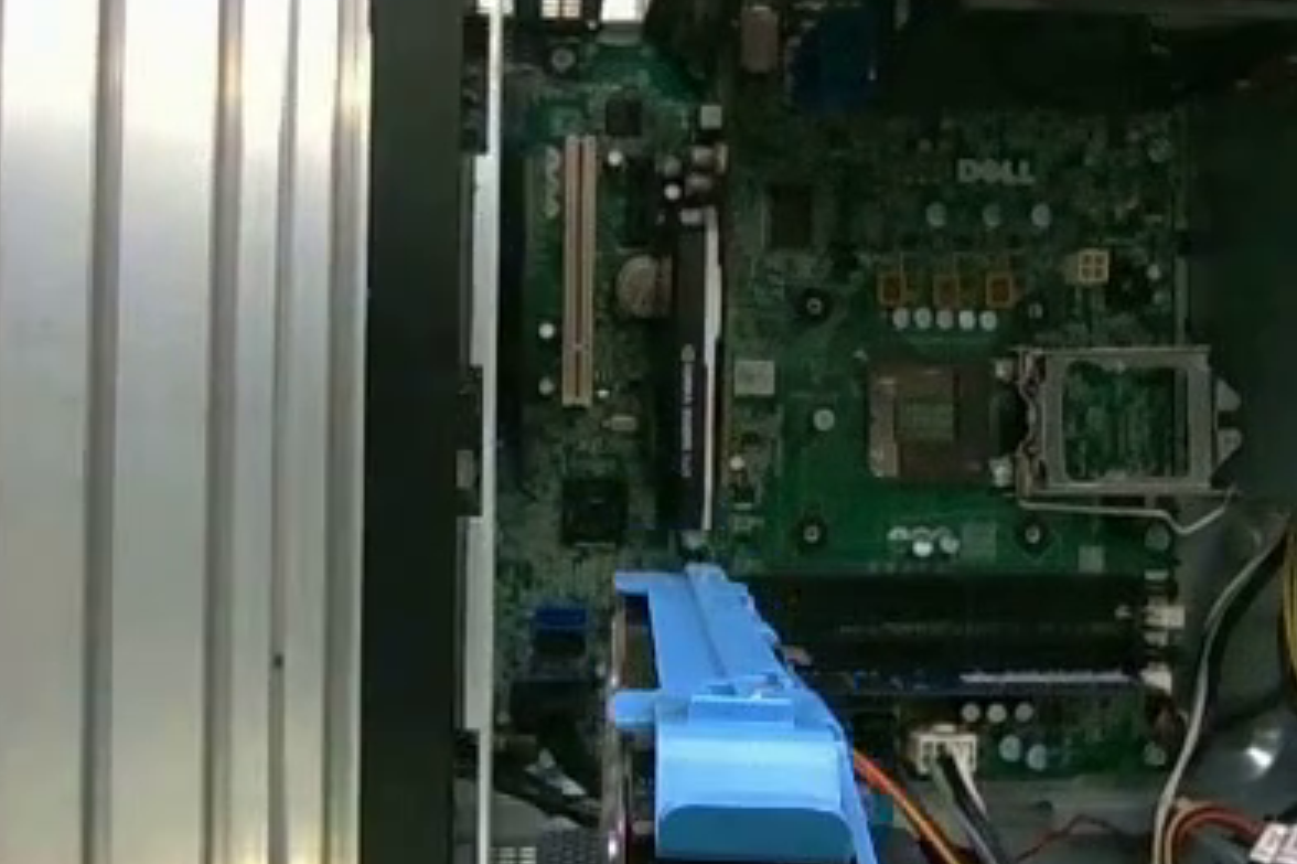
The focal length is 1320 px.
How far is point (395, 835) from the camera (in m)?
0.267
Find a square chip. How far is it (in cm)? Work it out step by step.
Position in the image: (924, 405)
Edge pixels: (868, 422), (987, 422)
Size in the image = 987 - 868 = 119 px
Physical size ~ 4.0 cm
Distance = focal length * physical size / size in the image = 1320 * 4.0 / 119 = 44.4 cm
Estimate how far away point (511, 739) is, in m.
0.408
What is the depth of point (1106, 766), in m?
0.438
